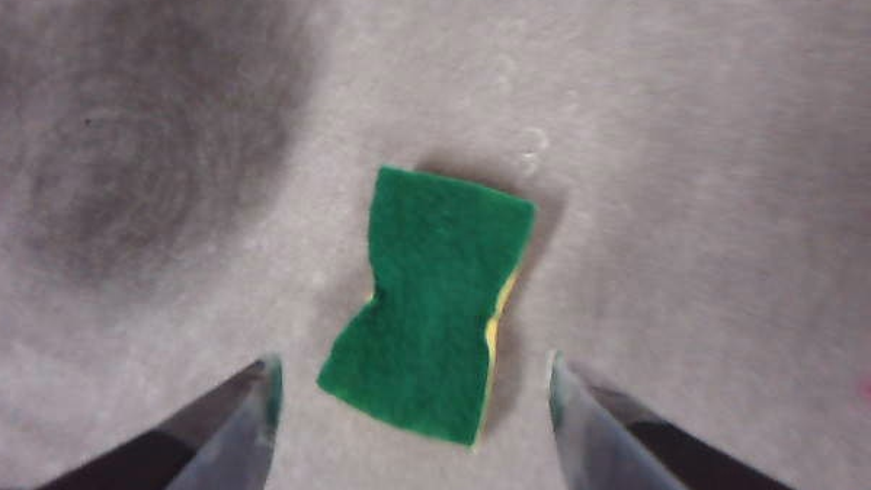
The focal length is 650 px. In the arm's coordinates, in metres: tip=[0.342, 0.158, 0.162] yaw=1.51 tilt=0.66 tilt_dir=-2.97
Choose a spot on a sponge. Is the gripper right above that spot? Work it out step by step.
Sponge: at (434, 306)
Where the gripper would land: (475, 398)
Offset right in the picture ≈ -0.014 m
Offset up in the picture ≈ 0.035 m
Picture right, in the arm's axes = (cos(yaw), sin(yaw)) = (cos(1.51), sin(1.51)) = (0.061, 0.998)
Picture up, in the arm's axes = (-sin(yaw), cos(yaw)) = (-0.998, 0.061)
Move = offset right × picture right + offset up × picture up = -0.014 × (0.061, 0.998) + 0.035 × (-0.998, 0.061) = (-0.036, -0.012) m
Goal = tip + move = (0.342, 0.158) + (-0.036, -0.012) = (0.306, 0.146) m
Distance to move = √((-0.036)² + (-0.012)²) = 0.038 m
Lined up (within 0.02 m)? 0.038 ≥ 0.02, so no
